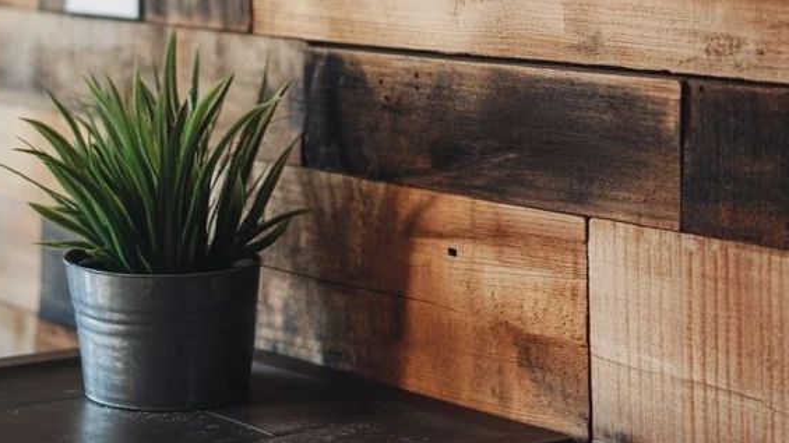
Relative to the camera, the galvanized metal pot sits at a depth of 211cm.
The potted plant at pixel (161, 235) has a depth from the camera of 217cm.
From the viewpoint of this photo, the spot at pixel (675, 139) is 201cm away.
From the viewpoint of this photo, the metal pot rim is 214cm away.
The galvanized metal pot at pixel (165, 336) and the spot at pixel (180, 299) sit about 3cm from each other.
